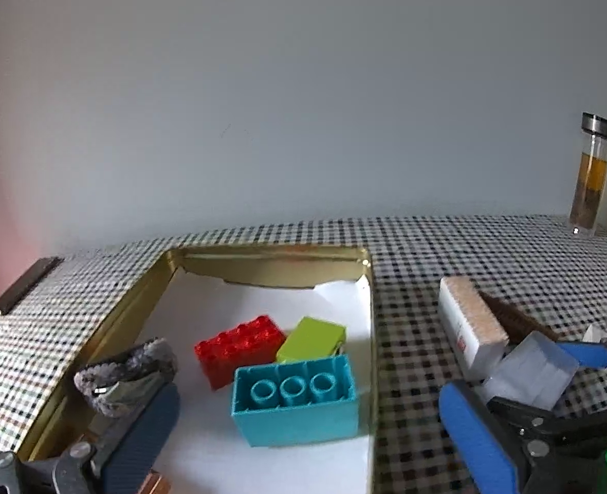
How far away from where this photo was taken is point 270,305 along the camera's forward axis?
272 millimetres

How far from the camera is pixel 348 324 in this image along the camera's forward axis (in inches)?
9.51

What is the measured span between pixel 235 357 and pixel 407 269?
0.682 feet

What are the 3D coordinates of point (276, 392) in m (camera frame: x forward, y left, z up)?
(0.148, 0.014, -0.074)

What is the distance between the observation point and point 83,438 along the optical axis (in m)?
0.146

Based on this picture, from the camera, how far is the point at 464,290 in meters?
0.219

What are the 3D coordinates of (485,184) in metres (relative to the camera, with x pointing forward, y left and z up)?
(0.434, -0.285, 0.107)

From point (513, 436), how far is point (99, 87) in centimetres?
55.3

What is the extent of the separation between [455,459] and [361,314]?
0.136 meters

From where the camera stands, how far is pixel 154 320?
24.8 cm

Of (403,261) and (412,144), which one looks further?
(412,144)

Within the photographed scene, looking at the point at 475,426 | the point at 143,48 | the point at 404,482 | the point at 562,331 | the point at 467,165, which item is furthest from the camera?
the point at 467,165

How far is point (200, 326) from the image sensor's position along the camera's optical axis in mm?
249

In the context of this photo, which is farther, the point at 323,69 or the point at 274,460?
the point at 323,69

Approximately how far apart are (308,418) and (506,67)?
51.3 cm

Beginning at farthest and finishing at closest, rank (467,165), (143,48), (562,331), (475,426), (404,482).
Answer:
(467,165) > (143,48) > (562,331) > (404,482) > (475,426)

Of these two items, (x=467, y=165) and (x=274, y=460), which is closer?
(x=274, y=460)

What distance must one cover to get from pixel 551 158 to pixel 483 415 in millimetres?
543

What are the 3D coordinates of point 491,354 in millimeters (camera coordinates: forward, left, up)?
(172, -125, -67)

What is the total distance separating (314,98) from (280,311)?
282 mm

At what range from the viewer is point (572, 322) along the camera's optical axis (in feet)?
0.725

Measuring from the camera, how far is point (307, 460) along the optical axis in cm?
14.4

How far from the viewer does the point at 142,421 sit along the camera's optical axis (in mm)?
71
